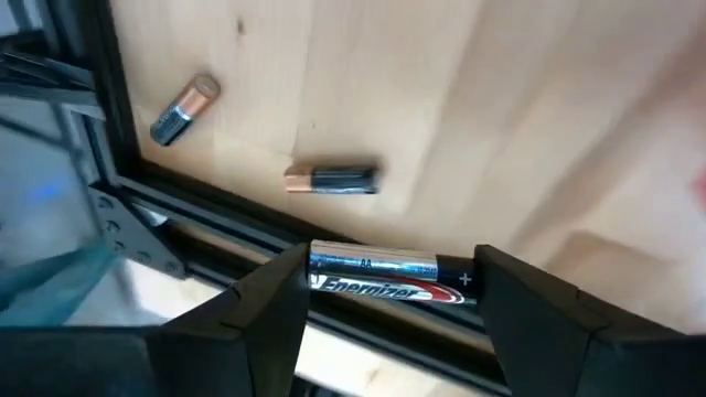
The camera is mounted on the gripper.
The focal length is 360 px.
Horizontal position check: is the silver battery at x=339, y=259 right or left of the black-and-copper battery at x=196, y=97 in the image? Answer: right
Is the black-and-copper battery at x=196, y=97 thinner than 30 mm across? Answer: yes
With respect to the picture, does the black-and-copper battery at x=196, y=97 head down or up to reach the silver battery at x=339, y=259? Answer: down
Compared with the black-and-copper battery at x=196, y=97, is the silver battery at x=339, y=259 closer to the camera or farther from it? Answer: closer
